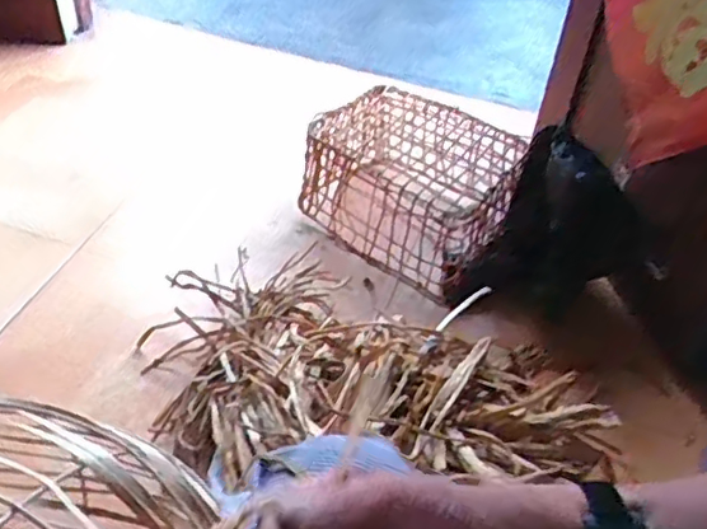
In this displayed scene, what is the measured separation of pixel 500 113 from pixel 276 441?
4.025 feet

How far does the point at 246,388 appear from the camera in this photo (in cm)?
98.0

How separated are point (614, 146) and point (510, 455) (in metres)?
0.59

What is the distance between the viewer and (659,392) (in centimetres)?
120.6

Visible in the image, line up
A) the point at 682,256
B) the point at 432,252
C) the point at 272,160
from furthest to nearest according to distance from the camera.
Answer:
the point at 272,160
the point at 432,252
the point at 682,256

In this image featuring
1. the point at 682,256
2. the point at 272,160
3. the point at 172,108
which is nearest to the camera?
the point at 682,256

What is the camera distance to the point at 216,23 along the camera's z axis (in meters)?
2.13

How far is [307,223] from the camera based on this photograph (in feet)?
4.70

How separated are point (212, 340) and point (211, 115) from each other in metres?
0.70

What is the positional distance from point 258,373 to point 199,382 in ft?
0.38

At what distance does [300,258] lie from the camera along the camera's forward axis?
48.99 inches

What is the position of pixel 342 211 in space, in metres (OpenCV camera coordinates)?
(-0.021, -0.102, 1.378)

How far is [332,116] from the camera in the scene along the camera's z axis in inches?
53.68

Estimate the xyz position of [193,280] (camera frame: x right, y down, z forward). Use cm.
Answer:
(-26.9, 2.7, 120.0)

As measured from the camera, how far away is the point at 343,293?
127.5 cm

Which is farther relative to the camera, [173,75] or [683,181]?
[173,75]

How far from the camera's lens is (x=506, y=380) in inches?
40.25

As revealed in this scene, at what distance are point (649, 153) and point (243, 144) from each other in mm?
853

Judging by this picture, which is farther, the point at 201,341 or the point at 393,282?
the point at 393,282

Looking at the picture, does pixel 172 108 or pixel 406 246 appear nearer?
pixel 406 246

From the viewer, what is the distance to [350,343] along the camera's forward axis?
1026 millimetres

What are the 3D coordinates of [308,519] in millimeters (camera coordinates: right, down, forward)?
(-25, 143, 398)

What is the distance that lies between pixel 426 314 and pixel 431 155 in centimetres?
31.7
